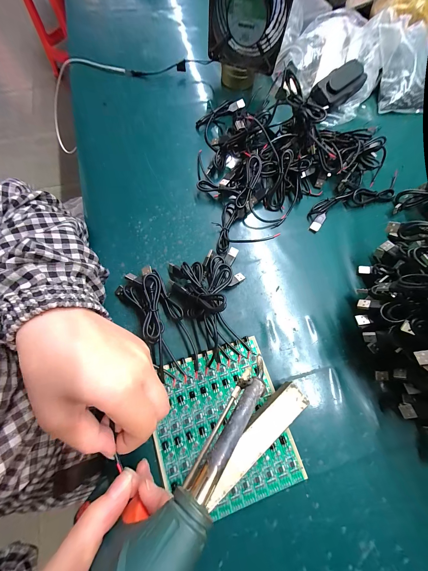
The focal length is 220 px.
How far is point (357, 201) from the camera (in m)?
0.328
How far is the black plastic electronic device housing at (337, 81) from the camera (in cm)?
38.4
